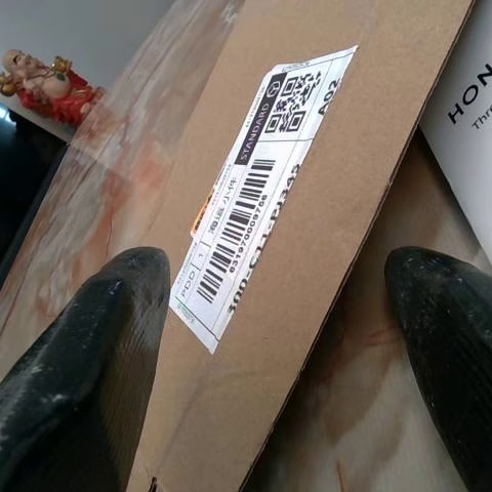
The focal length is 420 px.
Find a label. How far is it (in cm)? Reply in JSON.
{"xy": [256, 178], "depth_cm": 15.0}
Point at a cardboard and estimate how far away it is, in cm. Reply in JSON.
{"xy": [215, 405], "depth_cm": 11.2}
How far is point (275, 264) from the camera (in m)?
0.119
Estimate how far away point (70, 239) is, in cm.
42.7
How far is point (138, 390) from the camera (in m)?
0.075
